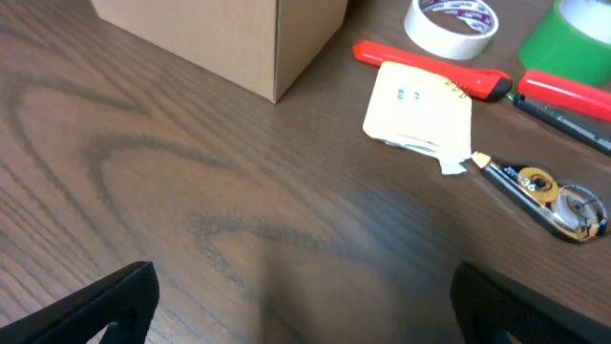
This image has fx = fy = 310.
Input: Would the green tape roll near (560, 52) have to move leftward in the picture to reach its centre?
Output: yes
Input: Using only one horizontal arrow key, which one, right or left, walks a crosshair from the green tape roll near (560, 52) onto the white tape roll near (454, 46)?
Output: left
